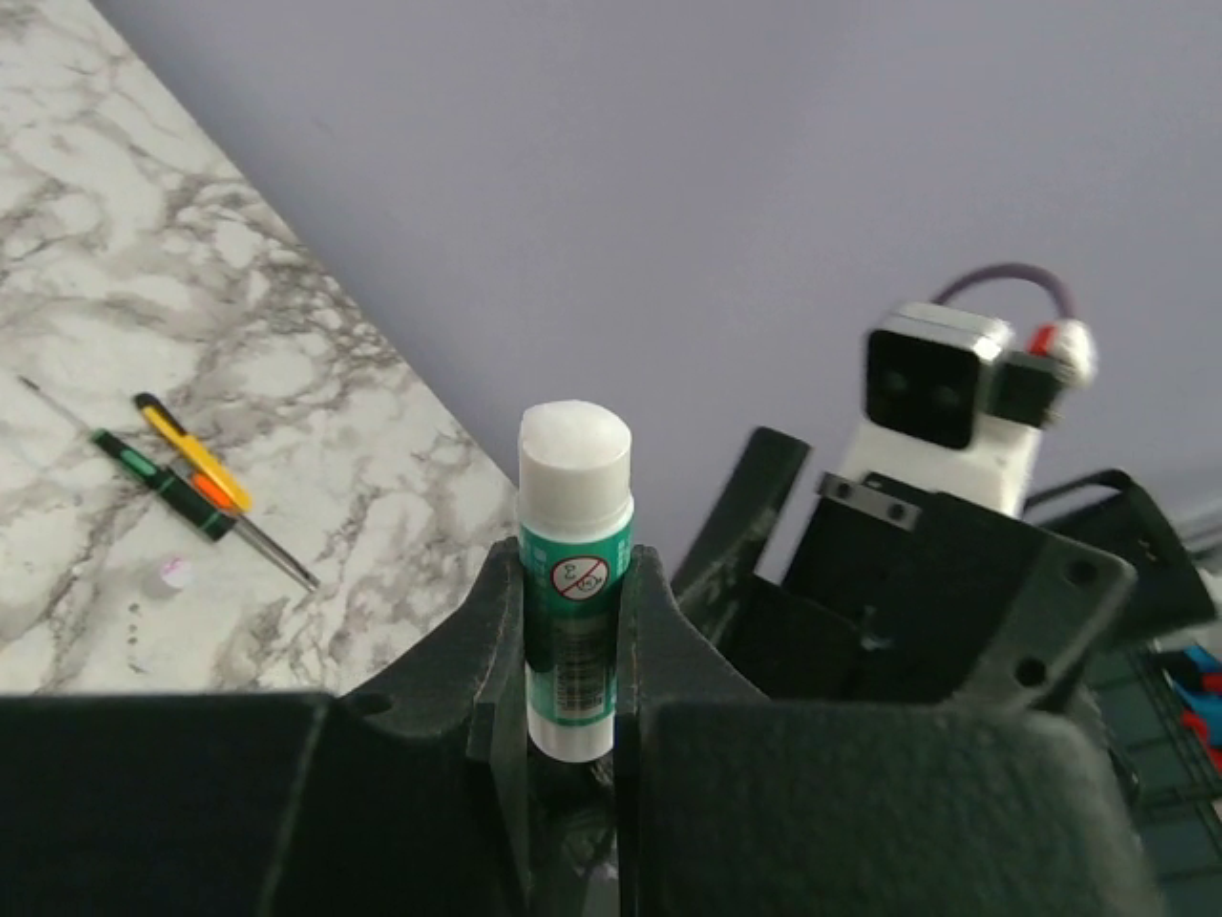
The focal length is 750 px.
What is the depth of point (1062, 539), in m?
0.212
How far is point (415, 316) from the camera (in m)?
0.758
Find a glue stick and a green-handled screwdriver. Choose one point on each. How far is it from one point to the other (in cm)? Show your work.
Glue stick: pixel (575, 447), depth ≈ 11.3 cm
Green-handled screwdriver: pixel (159, 478), depth ≈ 47.6 cm
Gap in the image plane ≈ 28.8 cm
Depth gap = 47.6 - 11.3 = 36.3 cm
Distance = sqrt(gap in the image plane^2 + depth gap^2) = sqrt(28.8^2 + 36.3^2) = 46.3 cm
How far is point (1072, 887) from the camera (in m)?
0.029
